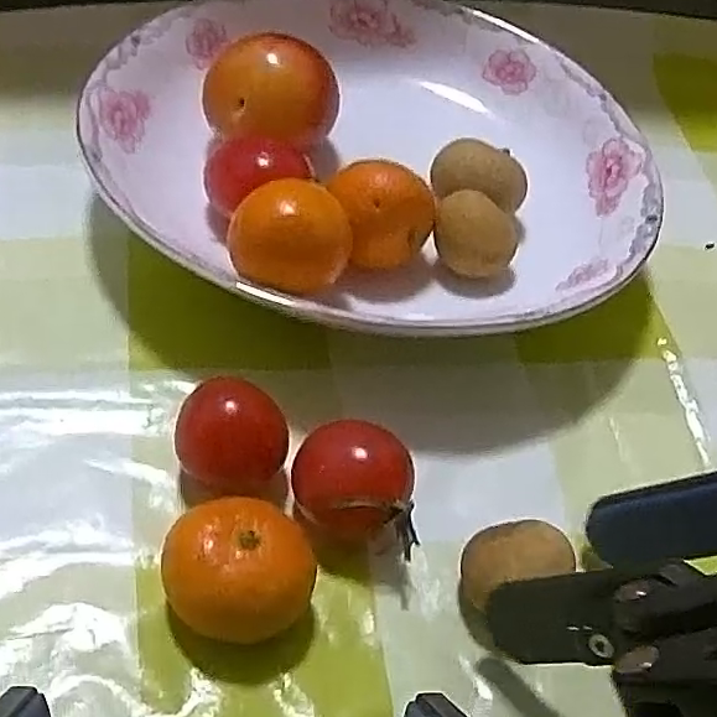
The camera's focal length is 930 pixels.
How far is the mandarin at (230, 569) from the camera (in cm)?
19.9
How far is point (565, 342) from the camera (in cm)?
26.6
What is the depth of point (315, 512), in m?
0.21
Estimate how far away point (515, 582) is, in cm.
19.4
